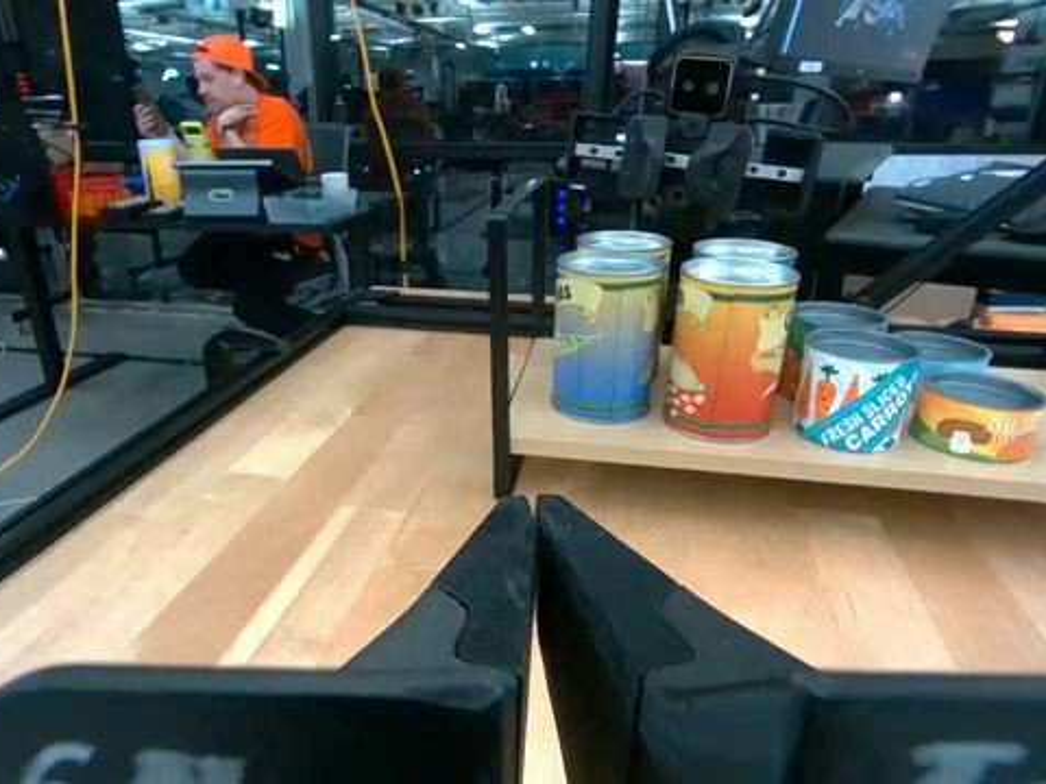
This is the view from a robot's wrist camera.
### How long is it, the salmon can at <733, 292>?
Roughly 11.1 cm.

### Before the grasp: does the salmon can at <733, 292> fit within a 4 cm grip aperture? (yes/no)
No.

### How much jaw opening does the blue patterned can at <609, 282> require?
Roughly 6.3 cm.

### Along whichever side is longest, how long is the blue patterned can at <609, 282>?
Roughly 10.6 cm.

